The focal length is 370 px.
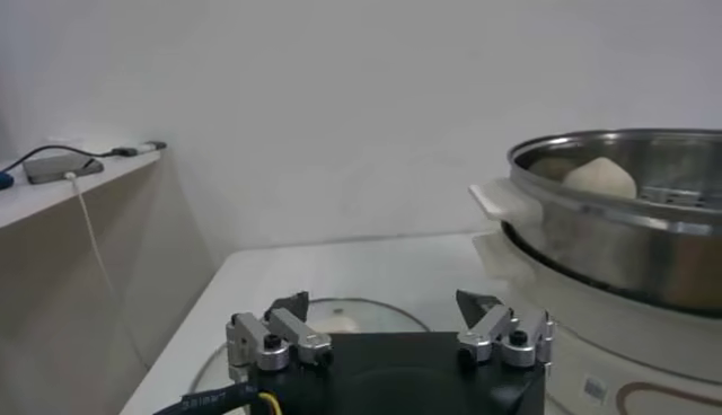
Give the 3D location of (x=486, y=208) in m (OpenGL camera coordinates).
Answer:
(0.108, 0.003, -0.326)

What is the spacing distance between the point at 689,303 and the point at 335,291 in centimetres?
42.3

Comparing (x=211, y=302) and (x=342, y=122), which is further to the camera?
(x=342, y=122)

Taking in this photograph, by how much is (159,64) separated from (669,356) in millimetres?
741

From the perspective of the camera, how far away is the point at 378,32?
59.7cm

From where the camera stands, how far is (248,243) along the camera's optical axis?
0.73 m

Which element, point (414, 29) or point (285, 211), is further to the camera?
point (285, 211)

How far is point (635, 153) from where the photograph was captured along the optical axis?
0.45 m

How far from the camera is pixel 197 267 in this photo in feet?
2.45

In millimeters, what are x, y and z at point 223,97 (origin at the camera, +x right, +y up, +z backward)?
(-240, 194, -630)

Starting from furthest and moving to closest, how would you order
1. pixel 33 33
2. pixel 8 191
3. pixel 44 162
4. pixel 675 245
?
pixel 33 33 → pixel 44 162 → pixel 8 191 → pixel 675 245

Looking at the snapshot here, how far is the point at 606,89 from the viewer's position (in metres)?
0.64

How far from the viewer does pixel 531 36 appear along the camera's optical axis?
1.975ft

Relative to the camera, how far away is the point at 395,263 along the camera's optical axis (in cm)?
63.9

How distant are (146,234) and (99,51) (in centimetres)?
32.8

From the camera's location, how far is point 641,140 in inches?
17.57

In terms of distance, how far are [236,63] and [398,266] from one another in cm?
43.2

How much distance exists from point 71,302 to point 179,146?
43.1cm

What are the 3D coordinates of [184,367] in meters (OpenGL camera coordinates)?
(-0.216, -0.187, -0.441)

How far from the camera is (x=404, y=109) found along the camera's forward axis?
643 mm

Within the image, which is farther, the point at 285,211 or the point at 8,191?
the point at 285,211

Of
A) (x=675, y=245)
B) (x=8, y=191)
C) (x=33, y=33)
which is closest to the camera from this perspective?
(x=675, y=245)

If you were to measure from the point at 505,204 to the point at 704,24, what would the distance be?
594 millimetres
